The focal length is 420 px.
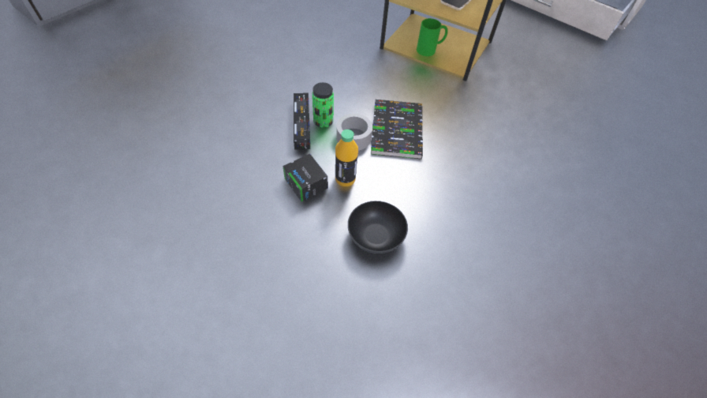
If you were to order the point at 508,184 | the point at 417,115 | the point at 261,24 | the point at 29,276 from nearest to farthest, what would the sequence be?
the point at 29,276
the point at 508,184
the point at 417,115
the point at 261,24

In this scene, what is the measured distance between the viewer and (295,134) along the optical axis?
45.82 inches

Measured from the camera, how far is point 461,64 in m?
1.433

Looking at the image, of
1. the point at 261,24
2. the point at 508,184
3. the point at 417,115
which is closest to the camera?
the point at 508,184

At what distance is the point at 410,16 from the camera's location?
1.590m

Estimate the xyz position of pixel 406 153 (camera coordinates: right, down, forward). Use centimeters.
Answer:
(15.0, -12.8, 117.3)

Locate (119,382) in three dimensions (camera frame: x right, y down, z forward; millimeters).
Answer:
(-458, 359, 815)

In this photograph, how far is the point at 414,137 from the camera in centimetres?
121.2

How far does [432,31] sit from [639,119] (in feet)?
2.354

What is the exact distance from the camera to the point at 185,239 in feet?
3.294

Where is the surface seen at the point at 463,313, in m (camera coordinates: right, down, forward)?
(0.245, 0.255, 0.926)

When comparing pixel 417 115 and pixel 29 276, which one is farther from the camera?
pixel 417 115

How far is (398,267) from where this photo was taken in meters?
0.986

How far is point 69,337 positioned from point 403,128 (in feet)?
3.148

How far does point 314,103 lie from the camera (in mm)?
1170

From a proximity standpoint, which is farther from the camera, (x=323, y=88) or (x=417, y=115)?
(x=417, y=115)

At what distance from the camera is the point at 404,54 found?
145.3 cm

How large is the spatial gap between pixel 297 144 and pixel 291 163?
104 mm

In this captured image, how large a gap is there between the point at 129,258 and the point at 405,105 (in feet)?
2.843

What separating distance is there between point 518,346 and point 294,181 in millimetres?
638

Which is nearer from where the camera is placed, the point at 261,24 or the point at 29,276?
the point at 29,276

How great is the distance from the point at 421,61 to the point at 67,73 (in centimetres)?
115.7

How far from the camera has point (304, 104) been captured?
1236 mm
